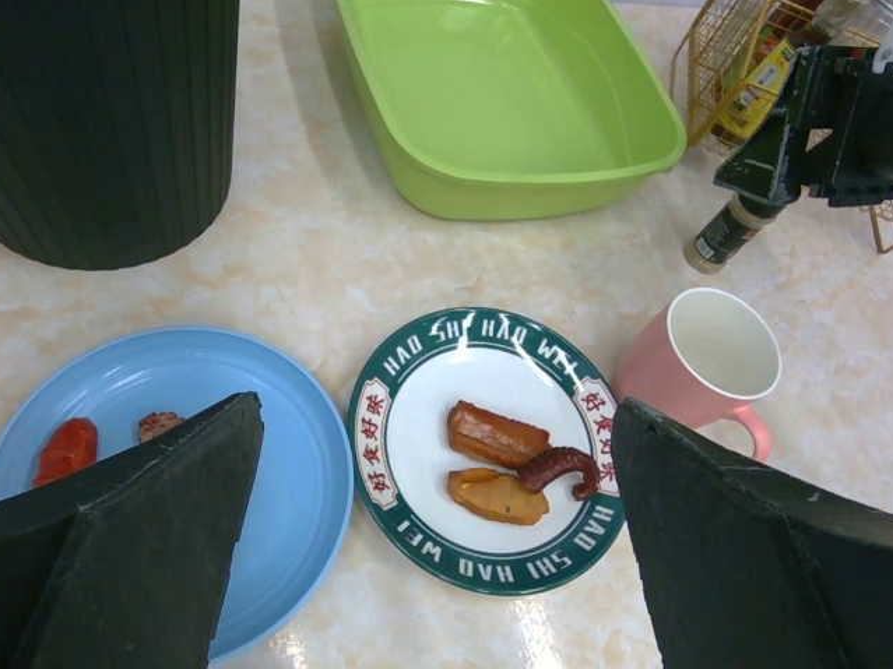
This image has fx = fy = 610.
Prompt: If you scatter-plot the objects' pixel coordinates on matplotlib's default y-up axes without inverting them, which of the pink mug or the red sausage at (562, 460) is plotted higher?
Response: the red sausage

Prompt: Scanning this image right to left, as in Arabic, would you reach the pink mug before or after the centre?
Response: before

